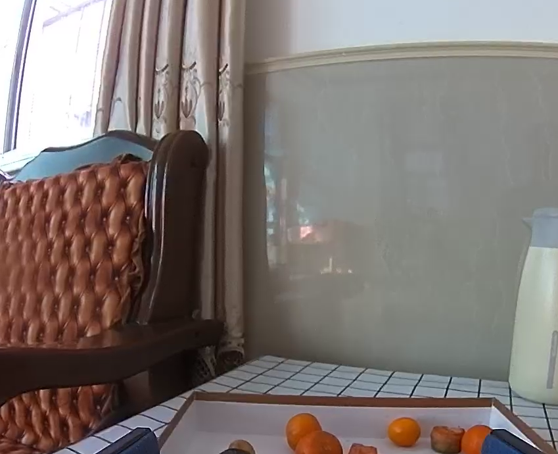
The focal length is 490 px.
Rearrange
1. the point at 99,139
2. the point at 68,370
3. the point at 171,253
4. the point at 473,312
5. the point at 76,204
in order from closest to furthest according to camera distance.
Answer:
1. the point at 68,370
2. the point at 473,312
3. the point at 171,253
4. the point at 76,204
5. the point at 99,139

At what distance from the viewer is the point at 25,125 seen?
1439 millimetres

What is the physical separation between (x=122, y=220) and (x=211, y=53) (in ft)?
1.201

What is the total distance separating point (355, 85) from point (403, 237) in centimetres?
29.1

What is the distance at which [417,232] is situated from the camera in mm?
805

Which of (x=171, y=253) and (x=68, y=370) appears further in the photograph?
(x=171, y=253)

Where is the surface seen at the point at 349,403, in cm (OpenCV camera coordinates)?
(7.2, 18.1, 48.4)

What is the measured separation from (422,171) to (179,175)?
41.2cm

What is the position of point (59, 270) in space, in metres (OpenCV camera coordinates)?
(-0.406, 0.067, 0.845)

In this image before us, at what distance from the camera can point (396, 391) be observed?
0.653 m

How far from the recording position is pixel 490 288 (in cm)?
74.6

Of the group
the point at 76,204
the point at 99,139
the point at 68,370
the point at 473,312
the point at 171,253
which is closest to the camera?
the point at 68,370

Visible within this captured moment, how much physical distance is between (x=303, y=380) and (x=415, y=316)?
0.226 meters

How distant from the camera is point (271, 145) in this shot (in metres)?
0.930

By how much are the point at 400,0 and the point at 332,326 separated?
63.0 centimetres

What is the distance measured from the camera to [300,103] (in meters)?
0.908

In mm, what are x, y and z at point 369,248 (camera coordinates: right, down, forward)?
(155, 36, 839)

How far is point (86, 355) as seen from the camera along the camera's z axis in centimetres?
55.1

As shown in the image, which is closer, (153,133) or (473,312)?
(473,312)

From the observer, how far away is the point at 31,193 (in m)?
0.960

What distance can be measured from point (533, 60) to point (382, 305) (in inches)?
20.05

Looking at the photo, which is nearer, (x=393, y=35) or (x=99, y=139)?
(x=393, y=35)

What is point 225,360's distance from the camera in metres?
0.889
